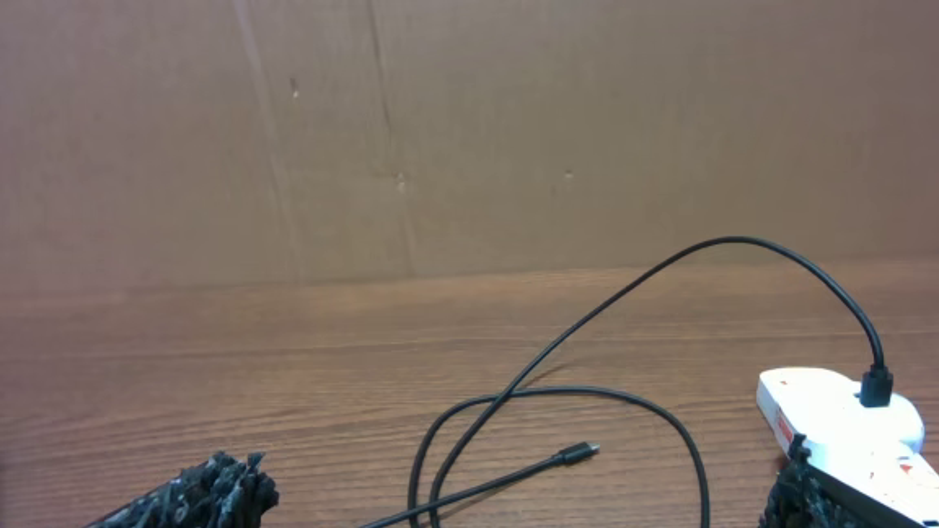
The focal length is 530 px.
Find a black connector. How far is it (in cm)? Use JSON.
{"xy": [877, 382], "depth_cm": 28.2}
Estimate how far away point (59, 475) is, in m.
0.378
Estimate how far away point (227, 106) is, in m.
0.584
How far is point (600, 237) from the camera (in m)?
0.624
